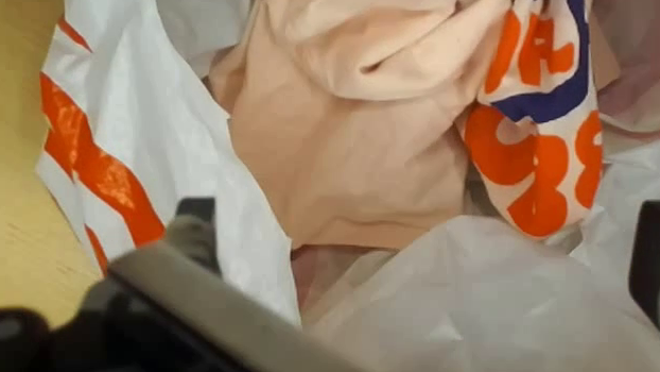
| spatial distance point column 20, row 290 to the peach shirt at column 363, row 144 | 265 mm |
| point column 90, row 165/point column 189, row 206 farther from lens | Point column 90, row 165 |
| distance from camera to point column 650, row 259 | 162 mm |
